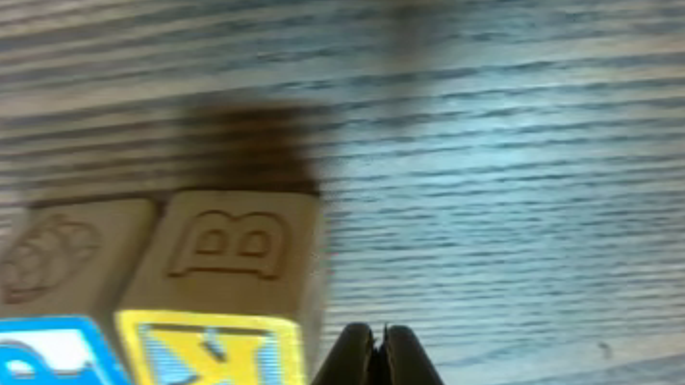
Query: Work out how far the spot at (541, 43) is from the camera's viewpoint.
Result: 97 mm
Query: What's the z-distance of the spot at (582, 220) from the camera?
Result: 120 mm
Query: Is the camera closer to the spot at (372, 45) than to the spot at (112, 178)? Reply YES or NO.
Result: YES
